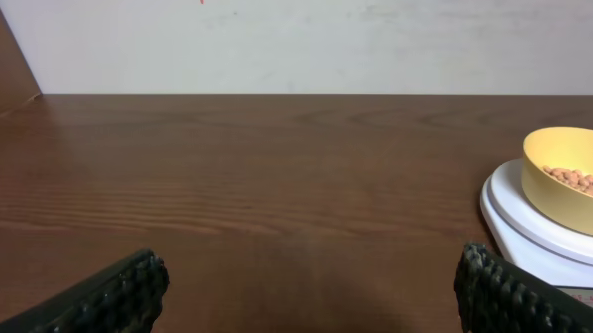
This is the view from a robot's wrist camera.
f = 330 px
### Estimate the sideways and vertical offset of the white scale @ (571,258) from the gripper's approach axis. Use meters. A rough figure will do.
0.21 meters to the right; 0.12 meters down

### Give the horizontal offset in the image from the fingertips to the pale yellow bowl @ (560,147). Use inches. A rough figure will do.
10 inches to the right

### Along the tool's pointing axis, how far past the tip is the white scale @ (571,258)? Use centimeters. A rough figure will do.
roughly 13 centimeters

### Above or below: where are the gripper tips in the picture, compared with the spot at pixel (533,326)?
above

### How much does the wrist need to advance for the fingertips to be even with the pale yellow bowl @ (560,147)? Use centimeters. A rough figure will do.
roughly 23 centimeters

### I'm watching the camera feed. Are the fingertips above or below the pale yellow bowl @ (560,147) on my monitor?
below

